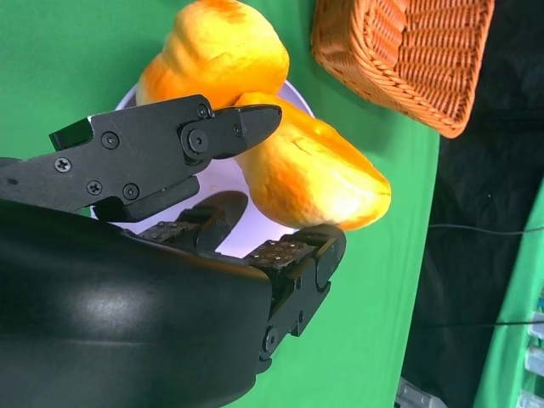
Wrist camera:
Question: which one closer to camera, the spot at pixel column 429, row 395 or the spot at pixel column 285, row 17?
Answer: the spot at pixel column 285, row 17

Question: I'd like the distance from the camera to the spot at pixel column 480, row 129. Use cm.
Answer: approx. 70.4 cm

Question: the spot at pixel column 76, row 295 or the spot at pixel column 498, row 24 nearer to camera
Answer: the spot at pixel column 76, row 295

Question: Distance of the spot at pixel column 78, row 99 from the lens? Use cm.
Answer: approx. 19.3 cm

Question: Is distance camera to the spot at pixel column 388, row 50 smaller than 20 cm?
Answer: no

